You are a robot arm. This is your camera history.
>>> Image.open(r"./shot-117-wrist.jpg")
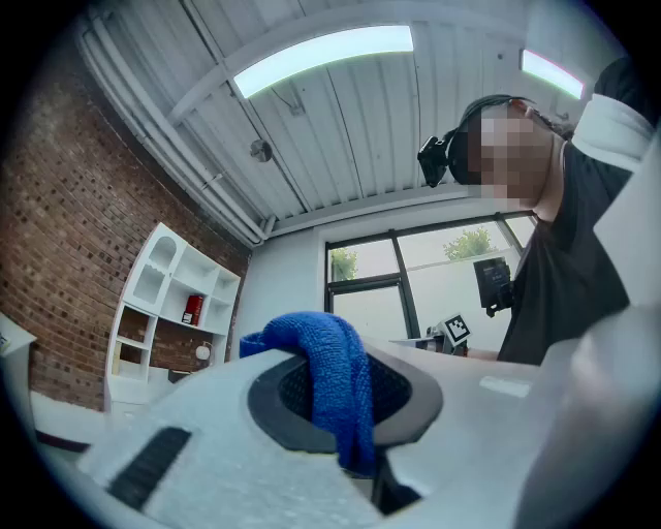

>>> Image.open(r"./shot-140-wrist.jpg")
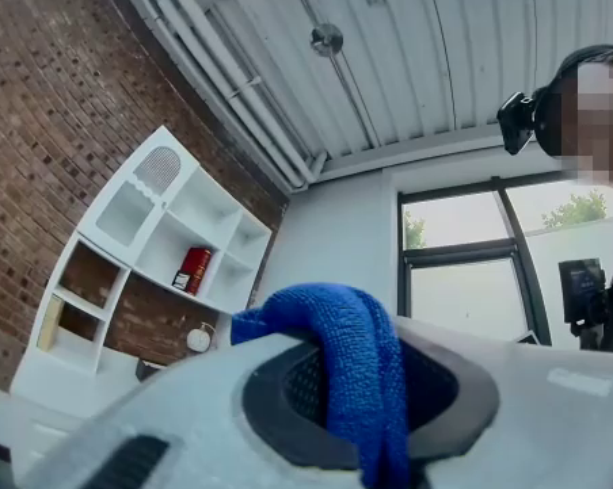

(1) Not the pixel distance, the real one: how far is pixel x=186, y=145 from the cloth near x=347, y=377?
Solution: approx. 173cm
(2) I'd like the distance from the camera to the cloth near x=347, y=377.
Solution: approx. 8cm
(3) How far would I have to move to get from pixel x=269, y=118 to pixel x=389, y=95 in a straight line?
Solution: approx. 99cm
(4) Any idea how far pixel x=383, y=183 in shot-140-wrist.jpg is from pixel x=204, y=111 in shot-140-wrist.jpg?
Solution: approx. 163cm
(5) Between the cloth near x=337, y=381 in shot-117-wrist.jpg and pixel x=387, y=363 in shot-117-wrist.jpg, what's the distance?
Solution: approx. 3cm
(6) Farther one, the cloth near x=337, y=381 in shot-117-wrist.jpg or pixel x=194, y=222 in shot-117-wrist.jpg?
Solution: pixel x=194, y=222 in shot-117-wrist.jpg
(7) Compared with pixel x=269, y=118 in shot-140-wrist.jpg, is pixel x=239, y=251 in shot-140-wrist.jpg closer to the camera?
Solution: no
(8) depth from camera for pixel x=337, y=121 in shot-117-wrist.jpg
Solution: approx. 117cm
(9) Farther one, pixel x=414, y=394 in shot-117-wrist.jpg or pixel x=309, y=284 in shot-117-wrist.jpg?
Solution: pixel x=309, y=284 in shot-117-wrist.jpg
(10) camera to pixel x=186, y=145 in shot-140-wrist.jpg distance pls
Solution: approx. 135cm
